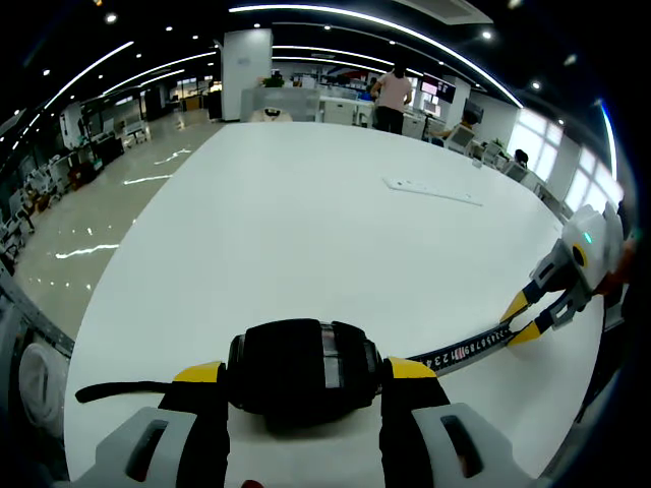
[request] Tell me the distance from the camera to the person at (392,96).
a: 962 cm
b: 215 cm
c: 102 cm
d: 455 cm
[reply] b
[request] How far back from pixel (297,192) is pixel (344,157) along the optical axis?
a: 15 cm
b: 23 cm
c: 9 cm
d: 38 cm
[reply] a
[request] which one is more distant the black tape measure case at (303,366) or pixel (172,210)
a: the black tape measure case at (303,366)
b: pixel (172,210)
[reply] b
